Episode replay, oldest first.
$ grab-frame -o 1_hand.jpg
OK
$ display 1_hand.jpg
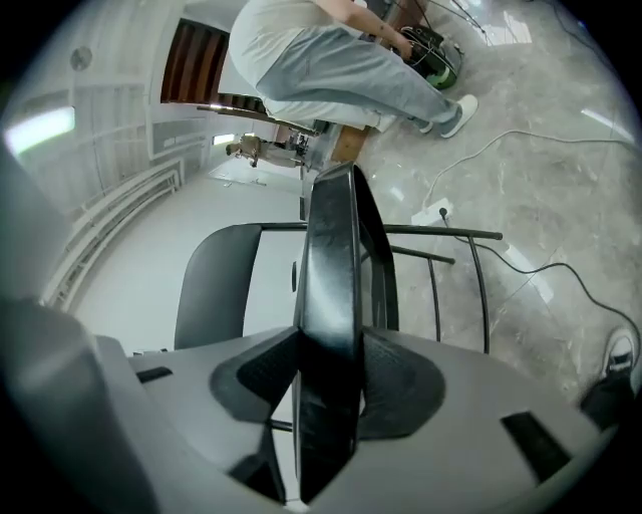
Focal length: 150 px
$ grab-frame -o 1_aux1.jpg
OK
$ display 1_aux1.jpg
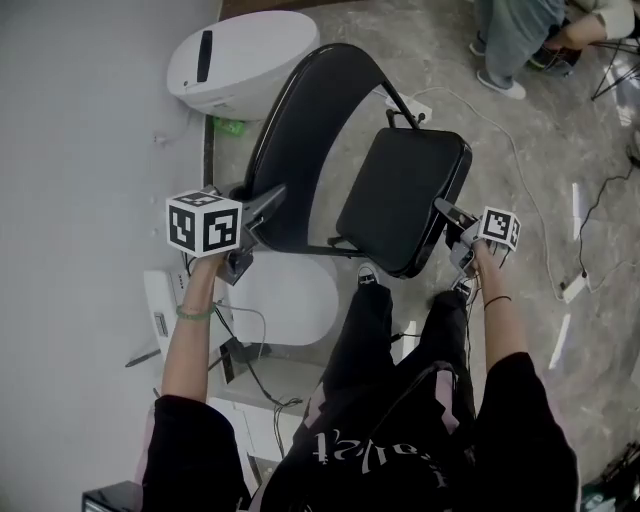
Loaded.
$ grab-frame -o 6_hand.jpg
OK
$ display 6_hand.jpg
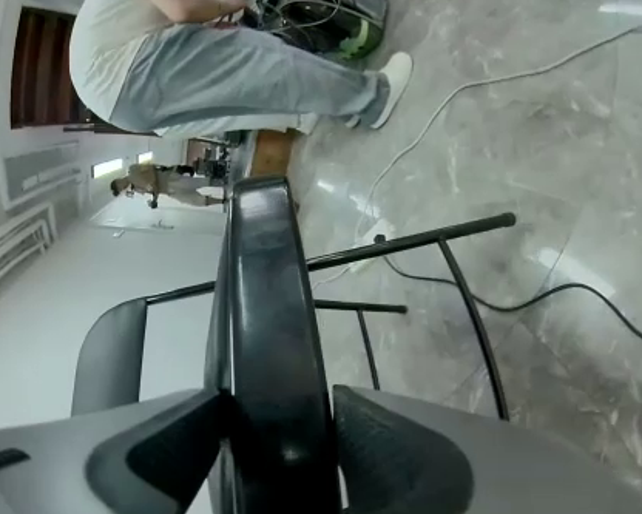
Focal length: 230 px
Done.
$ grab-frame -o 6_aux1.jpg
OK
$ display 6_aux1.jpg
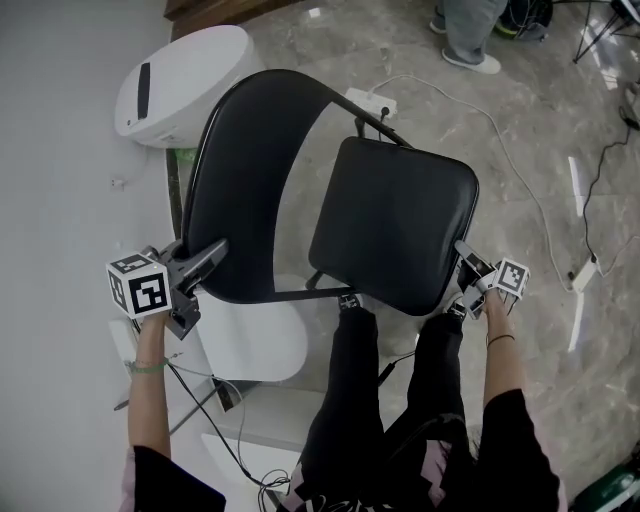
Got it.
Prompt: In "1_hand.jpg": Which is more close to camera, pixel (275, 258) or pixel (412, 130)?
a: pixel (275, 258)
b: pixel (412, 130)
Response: b

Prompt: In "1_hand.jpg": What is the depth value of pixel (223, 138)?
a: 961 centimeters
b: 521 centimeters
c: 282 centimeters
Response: c

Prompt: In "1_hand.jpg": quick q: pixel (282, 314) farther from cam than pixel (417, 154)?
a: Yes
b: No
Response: a

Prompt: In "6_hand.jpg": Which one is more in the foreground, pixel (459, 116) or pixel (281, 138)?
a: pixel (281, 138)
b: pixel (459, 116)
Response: b

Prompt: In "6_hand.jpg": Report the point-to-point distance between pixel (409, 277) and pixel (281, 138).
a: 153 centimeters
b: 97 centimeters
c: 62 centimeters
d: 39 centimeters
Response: a

